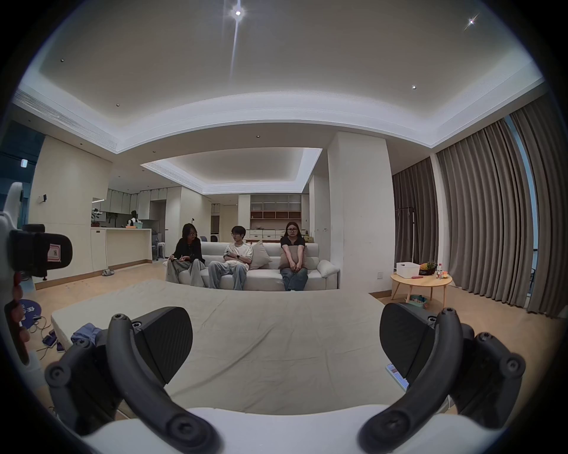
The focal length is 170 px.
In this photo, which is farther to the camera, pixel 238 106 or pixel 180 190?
pixel 180 190

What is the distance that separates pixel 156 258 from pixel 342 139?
570.4 centimetres

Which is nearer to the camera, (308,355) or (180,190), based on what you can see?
(308,355)

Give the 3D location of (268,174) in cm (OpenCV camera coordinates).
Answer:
(-47.2, -162.8, 501.4)

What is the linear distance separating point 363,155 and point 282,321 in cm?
223.3

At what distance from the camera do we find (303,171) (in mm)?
4478

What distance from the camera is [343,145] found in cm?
204.7

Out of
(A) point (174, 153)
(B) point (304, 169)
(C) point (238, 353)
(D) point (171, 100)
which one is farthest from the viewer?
(B) point (304, 169)

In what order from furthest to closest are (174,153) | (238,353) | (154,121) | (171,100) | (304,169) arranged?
(304,169) → (174,153) → (154,121) → (171,100) → (238,353)

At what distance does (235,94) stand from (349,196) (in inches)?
79.30

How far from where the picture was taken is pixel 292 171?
473.2cm

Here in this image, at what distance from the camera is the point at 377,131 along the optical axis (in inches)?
75.99

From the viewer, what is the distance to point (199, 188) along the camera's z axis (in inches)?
222.43

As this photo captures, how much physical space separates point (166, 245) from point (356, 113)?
19.620 ft

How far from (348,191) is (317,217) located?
6.802ft

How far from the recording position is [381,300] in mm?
1916

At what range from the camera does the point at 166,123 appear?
1911mm

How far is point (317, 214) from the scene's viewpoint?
13.445 ft

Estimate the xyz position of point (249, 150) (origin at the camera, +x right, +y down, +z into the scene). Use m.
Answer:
(-0.756, -1.680, 3.396)

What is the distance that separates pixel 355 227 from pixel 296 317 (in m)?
1.528

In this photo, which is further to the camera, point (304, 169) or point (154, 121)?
point (304, 169)

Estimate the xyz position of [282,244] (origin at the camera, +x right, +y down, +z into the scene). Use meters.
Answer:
(-0.012, 0.267, 2.543)

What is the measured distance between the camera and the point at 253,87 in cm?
159.7
